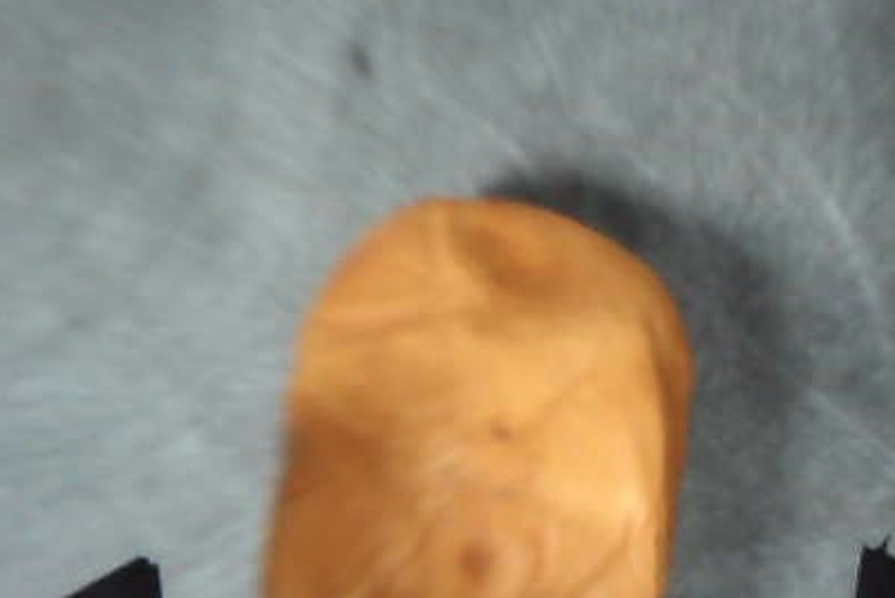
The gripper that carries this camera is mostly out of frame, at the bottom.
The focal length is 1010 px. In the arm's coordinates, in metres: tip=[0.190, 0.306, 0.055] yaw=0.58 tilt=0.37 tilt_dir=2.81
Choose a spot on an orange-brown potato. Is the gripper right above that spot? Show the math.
Orange-brown potato: at (473, 531)
Where the gripper would land: (516, 588)
Error right in the picture ≈ -0.005 m
Error up in the picture ≈ 0.007 m
Picture right, in the arm's axes = (cos(yaw), sin(yaw)) = (cos(0.58), sin(0.58)) = (0.836, 0.548)
Picture up, in the arm's axes = (-sin(yaw), cos(yaw)) = (-0.548, 0.836)
Move = error right * picture right + error up * picture up = -0.005 * (0.836, 0.548) + 0.007 * (-0.548, 0.836) = (-0.008, 0.003) m
Target = tip + move = (0.190, 0.306) + (-0.008, 0.003) = (0.182, 0.309) m
Distance to move = sqrt((-0.008)^2 + 0.003^2) = 0.009 m
Lined up (within 0.02 m)? 0.009 < 0.02, so yes
